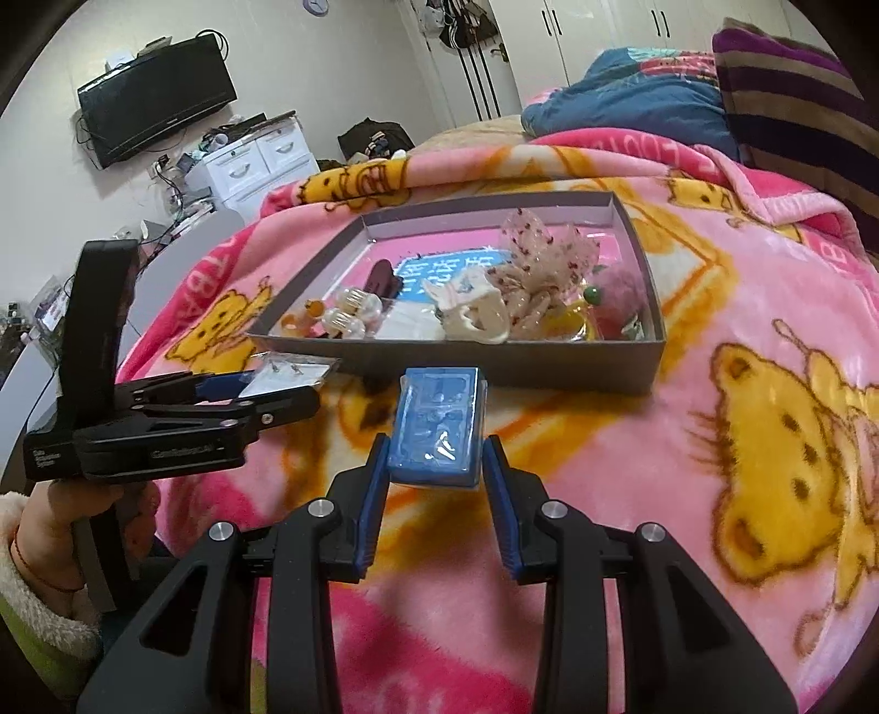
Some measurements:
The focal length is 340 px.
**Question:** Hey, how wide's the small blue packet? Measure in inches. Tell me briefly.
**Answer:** Side to side, the width of the small blue packet is about 1.2 inches.

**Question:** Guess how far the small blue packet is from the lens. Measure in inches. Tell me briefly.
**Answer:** The estimated depth of the small blue packet from the camera is 4.4 inches.

